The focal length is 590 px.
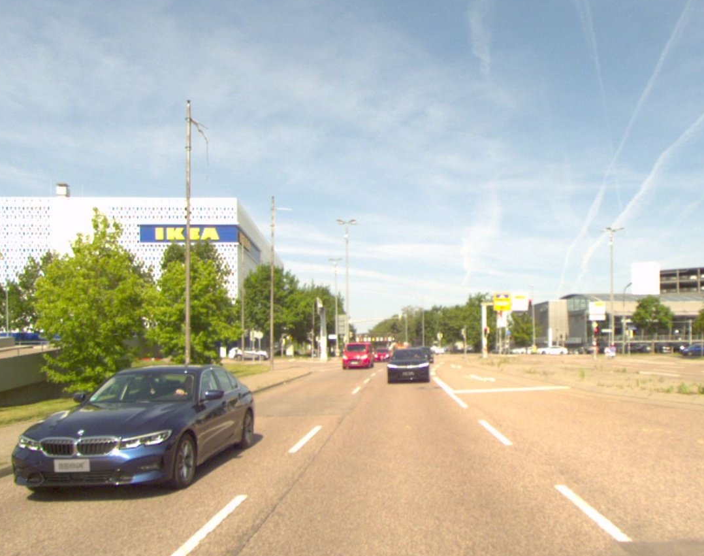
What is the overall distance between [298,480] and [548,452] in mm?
4133

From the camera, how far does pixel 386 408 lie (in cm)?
1633

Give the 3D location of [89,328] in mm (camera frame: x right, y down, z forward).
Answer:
(-10582, 2194, 25420)

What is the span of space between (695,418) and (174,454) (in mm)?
11662

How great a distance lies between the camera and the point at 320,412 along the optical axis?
15754 millimetres

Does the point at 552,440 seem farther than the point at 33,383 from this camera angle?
No

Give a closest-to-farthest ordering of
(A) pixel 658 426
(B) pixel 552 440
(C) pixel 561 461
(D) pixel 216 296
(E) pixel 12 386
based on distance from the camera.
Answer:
(C) pixel 561 461 < (B) pixel 552 440 < (A) pixel 658 426 < (E) pixel 12 386 < (D) pixel 216 296

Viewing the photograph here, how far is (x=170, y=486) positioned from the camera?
6581 millimetres

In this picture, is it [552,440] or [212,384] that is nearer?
[212,384]

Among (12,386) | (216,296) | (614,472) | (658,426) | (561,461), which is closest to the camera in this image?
(614,472)

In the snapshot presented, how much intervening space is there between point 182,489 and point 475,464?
4179mm

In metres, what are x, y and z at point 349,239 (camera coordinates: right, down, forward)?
(0.20, -3.67, 61.49)

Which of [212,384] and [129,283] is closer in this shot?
[212,384]

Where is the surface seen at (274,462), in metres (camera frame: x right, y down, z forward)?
(-1.15, 2.89, 9.12)

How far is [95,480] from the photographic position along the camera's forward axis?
609 cm

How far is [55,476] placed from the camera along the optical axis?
6.38 meters

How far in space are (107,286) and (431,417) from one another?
16801 millimetres

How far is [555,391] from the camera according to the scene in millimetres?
21305

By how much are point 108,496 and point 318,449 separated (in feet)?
14.5

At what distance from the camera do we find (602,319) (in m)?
61.0

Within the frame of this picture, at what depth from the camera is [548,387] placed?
74.7 ft

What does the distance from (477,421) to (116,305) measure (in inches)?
686

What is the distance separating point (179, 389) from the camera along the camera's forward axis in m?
10.00
